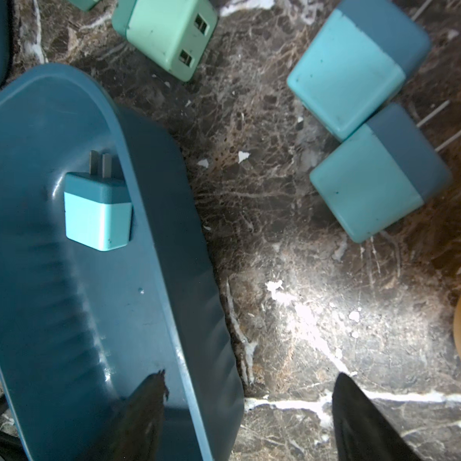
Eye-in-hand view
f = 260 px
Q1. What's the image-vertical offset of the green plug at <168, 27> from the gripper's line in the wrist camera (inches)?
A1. 4.7 up

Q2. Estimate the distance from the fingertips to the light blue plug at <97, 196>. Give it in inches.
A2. 5.6

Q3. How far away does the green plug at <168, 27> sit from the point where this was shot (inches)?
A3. 5.5

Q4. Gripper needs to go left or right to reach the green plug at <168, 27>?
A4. left

